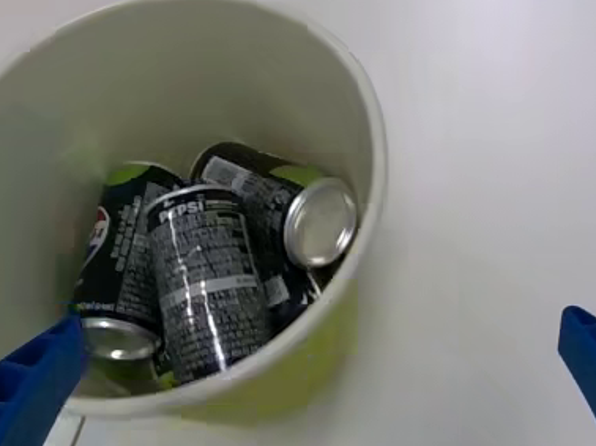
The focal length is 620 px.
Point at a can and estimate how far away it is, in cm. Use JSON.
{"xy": [207, 284], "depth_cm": 29.9}
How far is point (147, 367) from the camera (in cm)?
32.4
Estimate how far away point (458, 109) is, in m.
0.542
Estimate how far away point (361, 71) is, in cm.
28.9
